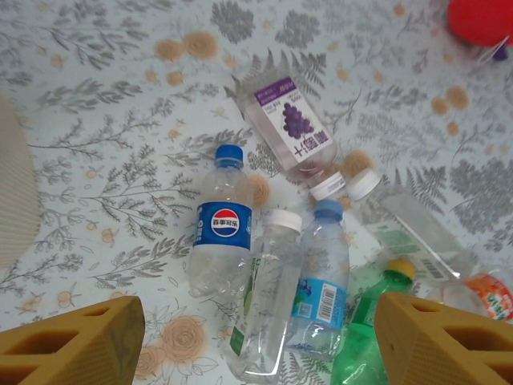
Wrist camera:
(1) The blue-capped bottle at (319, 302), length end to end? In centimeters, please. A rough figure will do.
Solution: 16 centimeters
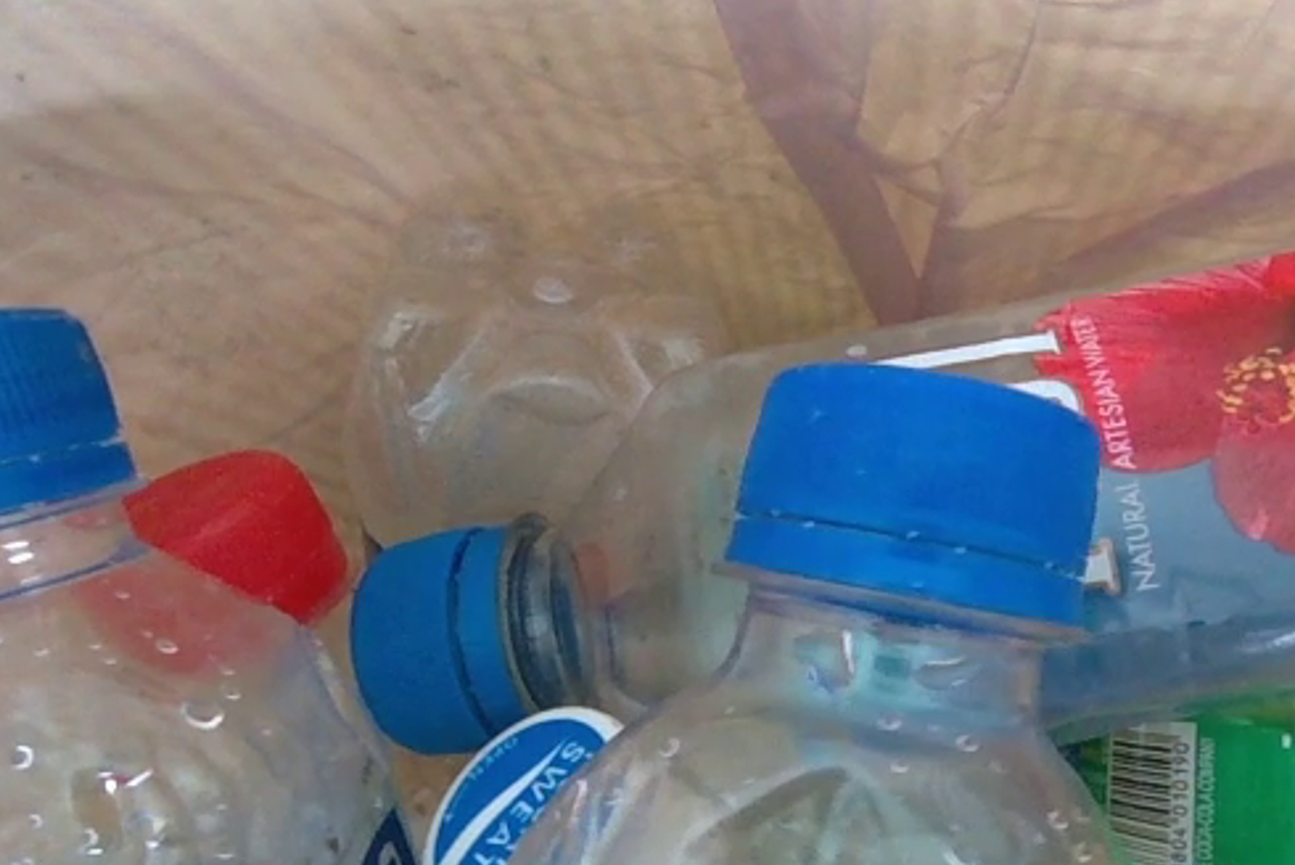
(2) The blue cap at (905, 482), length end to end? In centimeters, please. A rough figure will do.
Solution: 3 centimeters
